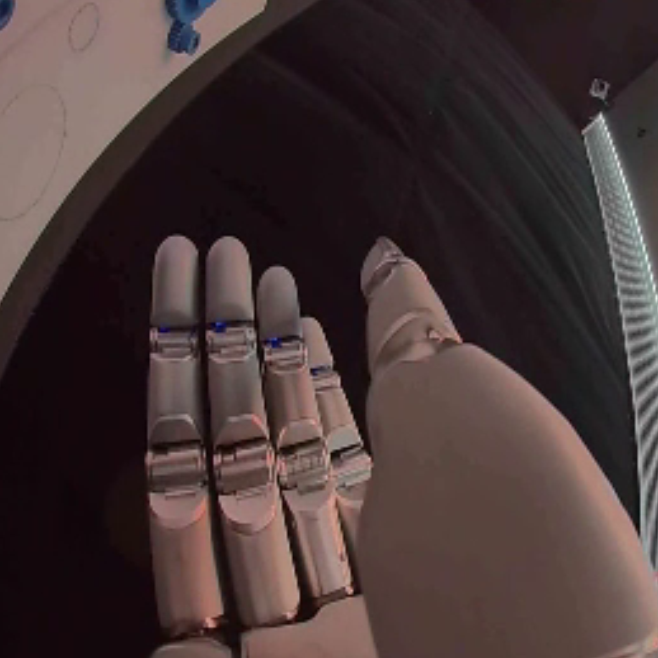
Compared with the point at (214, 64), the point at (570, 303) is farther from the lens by 28 inches.
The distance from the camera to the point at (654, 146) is 57 inches.
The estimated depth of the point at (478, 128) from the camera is 47 inches.
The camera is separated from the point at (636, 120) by 66 inches.
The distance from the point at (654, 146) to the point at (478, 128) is 59 inches.
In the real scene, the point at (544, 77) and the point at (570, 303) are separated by 83 inches, point to point.
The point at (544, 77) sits 86 inches from the camera.
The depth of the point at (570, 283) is 44 inches.
